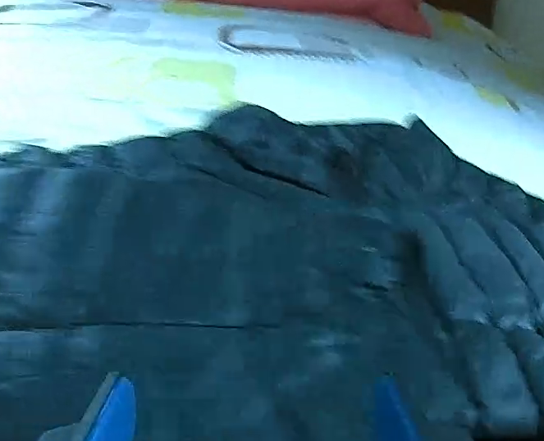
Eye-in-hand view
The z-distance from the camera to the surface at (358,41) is 89.0 centimeters.
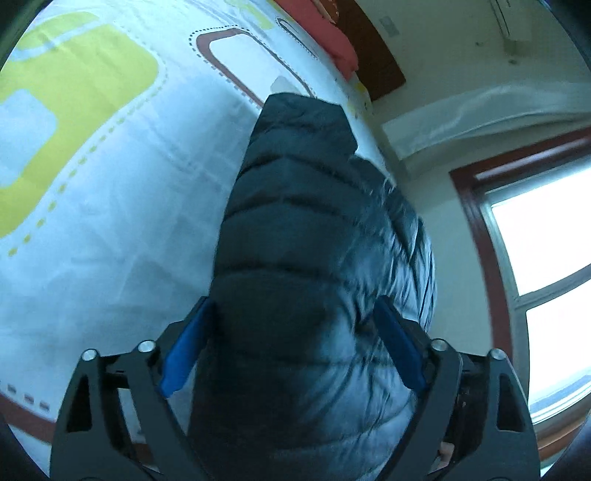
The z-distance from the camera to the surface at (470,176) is 75.0 centimeters.
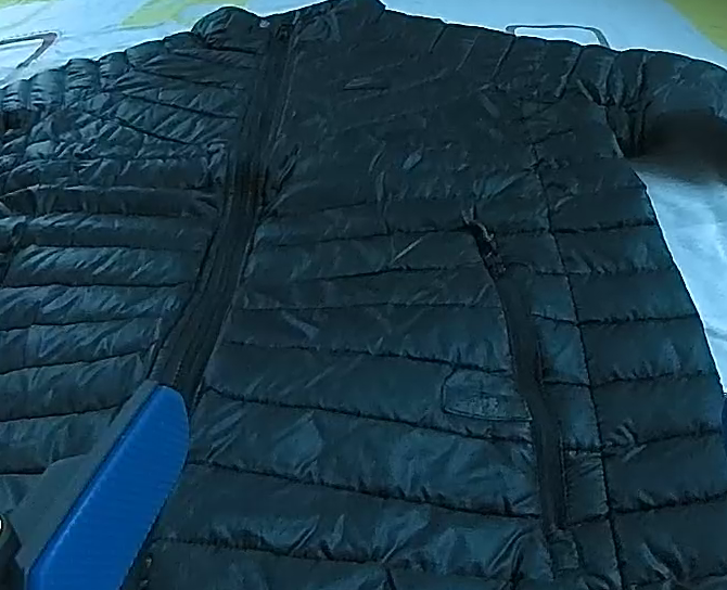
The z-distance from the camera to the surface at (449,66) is 45.1 centimeters.
